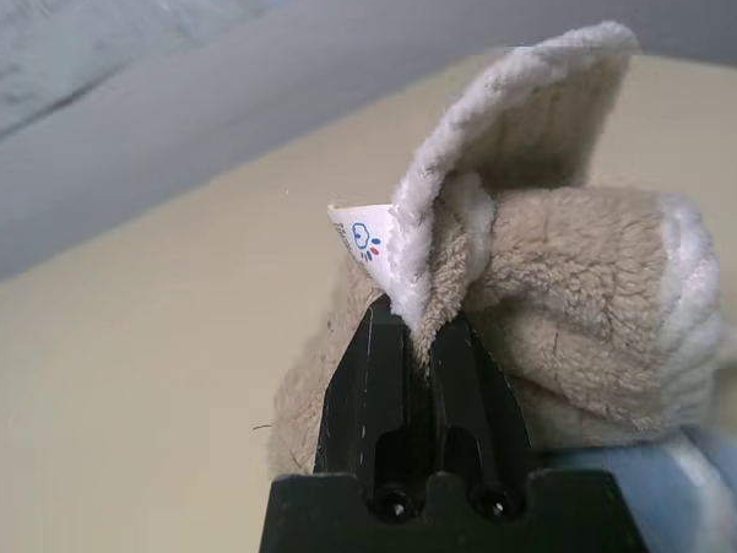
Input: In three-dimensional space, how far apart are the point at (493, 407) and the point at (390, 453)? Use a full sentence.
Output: The estimated distance from the point at (390, 453) to the point at (493, 407) is 19 millimetres.
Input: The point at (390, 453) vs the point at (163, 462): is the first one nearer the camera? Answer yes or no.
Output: yes
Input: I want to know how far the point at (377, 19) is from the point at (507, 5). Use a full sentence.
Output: The estimated distance from the point at (507, 5) to the point at (377, 19) is 234 millimetres.
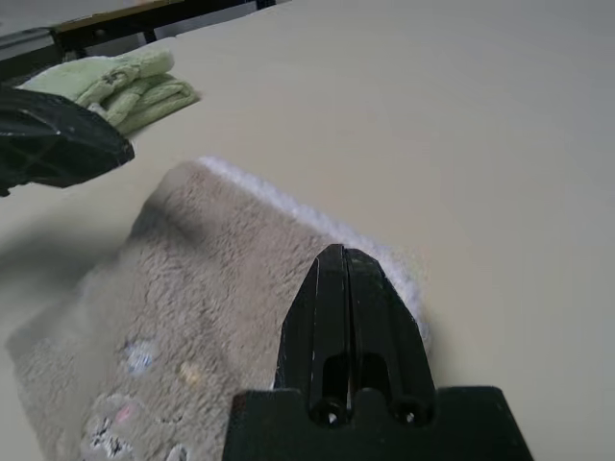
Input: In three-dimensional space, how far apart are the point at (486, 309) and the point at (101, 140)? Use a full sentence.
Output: The estimated distance from the point at (101, 140) to the point at (486, 309) is 189 millimetres.
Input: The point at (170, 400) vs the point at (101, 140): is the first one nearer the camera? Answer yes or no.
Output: no
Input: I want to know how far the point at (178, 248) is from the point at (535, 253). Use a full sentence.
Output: The estimated distance from the point at (535, 253) to the point at (178, 248) is 210 millimetres.
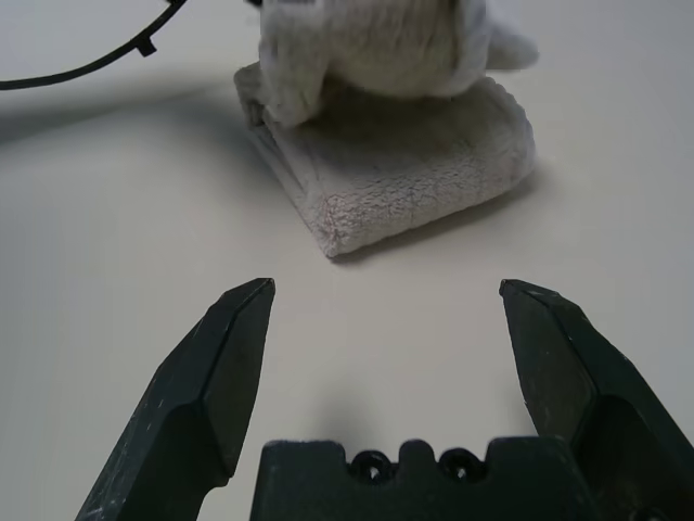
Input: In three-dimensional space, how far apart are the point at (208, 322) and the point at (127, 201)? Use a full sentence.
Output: The estimated distance from the point at (127, 201) to the point at (208, 322) is 172 millimetres.
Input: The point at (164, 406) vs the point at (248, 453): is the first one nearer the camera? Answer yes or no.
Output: yes
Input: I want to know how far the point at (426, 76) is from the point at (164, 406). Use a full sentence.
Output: The estimated distance from the point at (164, 406) to the point at (426, 76) is 182 millimetres.
